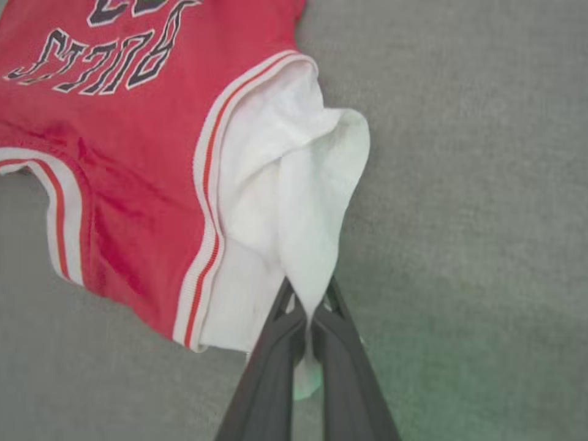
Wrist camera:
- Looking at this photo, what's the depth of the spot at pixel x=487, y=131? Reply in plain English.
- The spot at pixel x=487, y=131 has a depth from the camera of 16.2 centimeters.
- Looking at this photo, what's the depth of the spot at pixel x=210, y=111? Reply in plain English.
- The spot at pixel x=210, y=111 has a depth from the camera of 17.0 centimeters.
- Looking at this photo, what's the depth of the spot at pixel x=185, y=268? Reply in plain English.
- The spot at pixel x=185, y=268 has a depth from the camera of 15.3 centimeters.
